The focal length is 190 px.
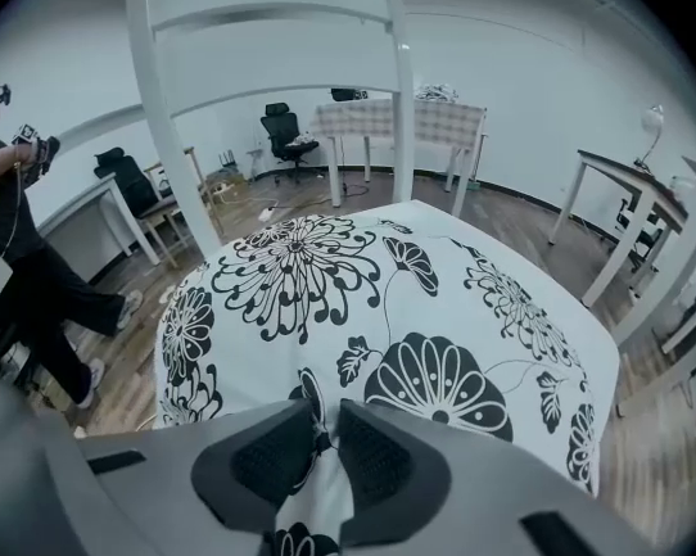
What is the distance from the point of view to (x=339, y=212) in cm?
150.0

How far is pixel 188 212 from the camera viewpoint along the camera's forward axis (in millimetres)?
191

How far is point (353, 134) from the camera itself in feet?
3.778

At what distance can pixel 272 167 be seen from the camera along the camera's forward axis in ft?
10.061

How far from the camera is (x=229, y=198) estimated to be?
2.194m

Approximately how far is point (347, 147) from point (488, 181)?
199.9cm

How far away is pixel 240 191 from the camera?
2408 mm

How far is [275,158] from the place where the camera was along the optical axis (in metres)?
2.945

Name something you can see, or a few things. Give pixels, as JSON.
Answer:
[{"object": "cushion", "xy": [432, 290]}]

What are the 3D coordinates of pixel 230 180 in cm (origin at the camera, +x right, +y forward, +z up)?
(-156.4, 227.3, 138.9)

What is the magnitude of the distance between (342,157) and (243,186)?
152.1 centimetres

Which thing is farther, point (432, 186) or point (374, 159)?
point (374, 159)

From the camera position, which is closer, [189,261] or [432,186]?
[189,261]

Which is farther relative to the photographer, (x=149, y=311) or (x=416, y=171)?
(x=416, y=171)

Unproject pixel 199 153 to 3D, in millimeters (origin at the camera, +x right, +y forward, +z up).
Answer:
(-1878, 1937, 1719)

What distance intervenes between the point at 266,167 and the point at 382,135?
2.803 m

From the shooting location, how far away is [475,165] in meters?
2.025

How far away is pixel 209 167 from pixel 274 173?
1173mm
